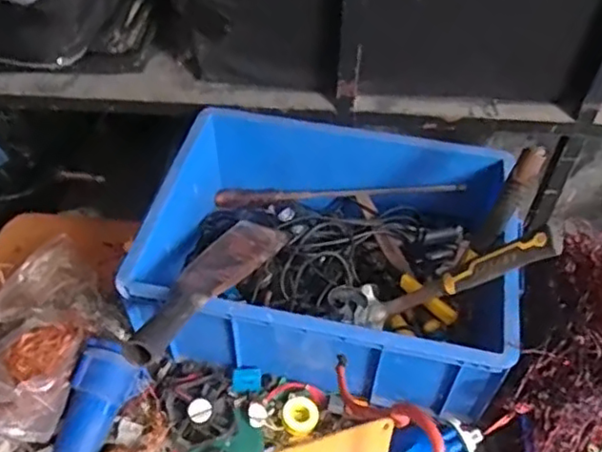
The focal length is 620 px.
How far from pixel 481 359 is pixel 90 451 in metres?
0.469

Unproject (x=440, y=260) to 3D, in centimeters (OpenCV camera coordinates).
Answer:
(22.3, 5.6, 99.6)

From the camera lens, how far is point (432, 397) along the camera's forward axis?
79.7cm

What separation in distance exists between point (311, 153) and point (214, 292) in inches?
14.88

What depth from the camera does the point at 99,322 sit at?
89.3cm

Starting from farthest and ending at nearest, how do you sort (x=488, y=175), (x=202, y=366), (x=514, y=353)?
1. (x=488, y=175)
2. (x=202, y=366)
3. (x=514, y=353)

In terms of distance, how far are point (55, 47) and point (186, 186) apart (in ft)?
0.926

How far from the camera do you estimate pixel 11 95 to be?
988mm

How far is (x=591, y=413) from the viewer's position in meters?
0.738

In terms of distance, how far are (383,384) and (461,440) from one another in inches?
4.61

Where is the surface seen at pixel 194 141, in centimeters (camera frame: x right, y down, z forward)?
(-15.8, -12.6, 92.9)

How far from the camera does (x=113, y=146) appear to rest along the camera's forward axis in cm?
196.3

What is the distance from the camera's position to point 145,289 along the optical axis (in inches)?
29.97

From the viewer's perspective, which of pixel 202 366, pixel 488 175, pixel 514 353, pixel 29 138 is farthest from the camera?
pixel 29 138

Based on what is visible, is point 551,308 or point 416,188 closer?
point 551,308

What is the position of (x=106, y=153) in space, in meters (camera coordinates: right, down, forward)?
(-0.614, -0.230, 1.962)

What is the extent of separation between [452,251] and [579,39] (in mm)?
371

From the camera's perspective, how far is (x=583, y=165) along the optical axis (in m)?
1.338

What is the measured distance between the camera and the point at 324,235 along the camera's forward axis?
924 millimetres

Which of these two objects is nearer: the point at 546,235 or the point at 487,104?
the point at 546,235

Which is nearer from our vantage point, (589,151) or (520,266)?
(520,266)

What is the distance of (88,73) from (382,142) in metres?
0.480

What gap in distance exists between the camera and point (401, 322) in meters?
0.867
